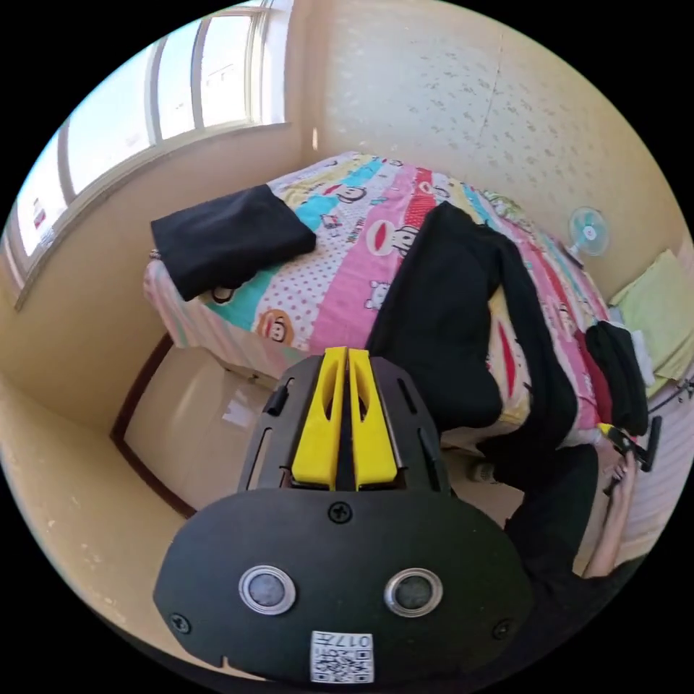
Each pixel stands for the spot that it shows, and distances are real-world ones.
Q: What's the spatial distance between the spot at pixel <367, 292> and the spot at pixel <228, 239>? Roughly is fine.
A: 318 millimetres
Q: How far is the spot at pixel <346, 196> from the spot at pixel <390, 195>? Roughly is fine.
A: 196 millimetres
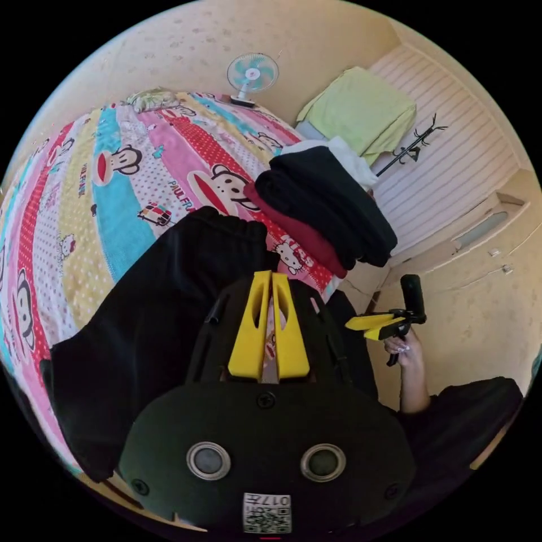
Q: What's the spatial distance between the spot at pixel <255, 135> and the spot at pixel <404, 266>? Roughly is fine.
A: 2460 millimetres
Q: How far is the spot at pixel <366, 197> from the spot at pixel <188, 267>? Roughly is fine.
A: 489 millimetres
